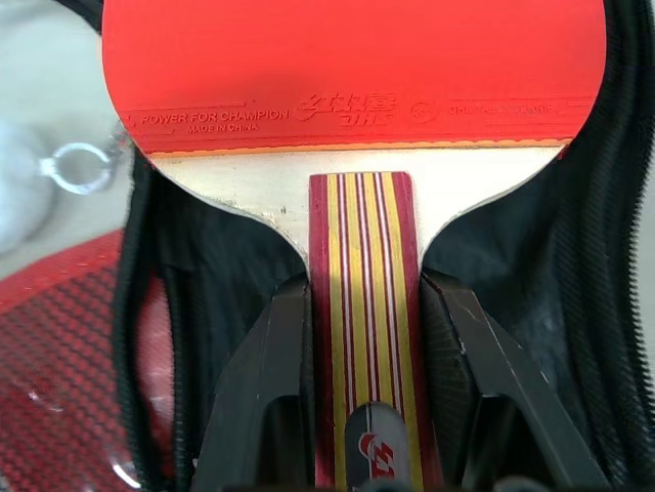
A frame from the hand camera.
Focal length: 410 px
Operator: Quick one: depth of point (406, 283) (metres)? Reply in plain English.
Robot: In this image, the depth of point (406, 283) is roughly 0.09 m.
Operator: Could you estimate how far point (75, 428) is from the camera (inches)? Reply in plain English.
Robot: The camera is separated from point (75, 428) by 5 in.
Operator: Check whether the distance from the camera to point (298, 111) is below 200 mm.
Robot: Yes.
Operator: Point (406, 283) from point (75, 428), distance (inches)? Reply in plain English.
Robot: The estimated distance from point (75, 428) to point (406, 283) is 5 in.
